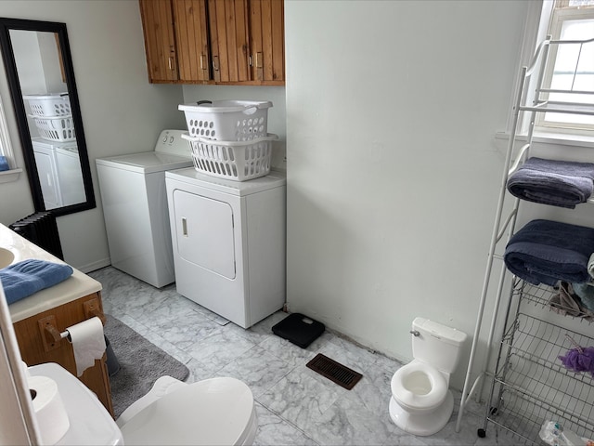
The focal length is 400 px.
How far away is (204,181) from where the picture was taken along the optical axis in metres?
2.49

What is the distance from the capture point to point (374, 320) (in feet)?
7.67

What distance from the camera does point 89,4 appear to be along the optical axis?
2.89m

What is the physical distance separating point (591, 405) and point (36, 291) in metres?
2.20

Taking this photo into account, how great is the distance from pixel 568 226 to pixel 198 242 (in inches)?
80.3

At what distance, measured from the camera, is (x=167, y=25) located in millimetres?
2957

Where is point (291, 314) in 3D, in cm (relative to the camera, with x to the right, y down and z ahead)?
(-3, 62, 273)

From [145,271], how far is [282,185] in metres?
1.37

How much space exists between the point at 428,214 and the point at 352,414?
1040mm

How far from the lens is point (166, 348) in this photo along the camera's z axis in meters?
2.41

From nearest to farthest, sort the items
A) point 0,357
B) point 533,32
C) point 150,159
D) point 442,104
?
1. point 0,357
2. point 533,32
3. point 442,104
4. point 150,159

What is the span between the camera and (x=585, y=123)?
1648mm

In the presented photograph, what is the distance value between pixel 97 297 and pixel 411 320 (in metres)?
1.54

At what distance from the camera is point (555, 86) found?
5.64 feet

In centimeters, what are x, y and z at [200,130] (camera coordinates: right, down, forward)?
(-59, -57, 246)

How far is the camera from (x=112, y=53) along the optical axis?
307 cm

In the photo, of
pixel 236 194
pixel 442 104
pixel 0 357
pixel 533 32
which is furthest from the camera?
pixel 236 194

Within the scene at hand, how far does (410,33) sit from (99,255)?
9.49ft

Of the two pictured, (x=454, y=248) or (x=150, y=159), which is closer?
(x=454, y=248)

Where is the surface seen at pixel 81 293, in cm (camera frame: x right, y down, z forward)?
(-74, 24, 138)

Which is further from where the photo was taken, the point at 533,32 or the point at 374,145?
the point at 374,145

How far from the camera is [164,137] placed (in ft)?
11.2

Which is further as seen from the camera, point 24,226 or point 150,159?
point 150,159
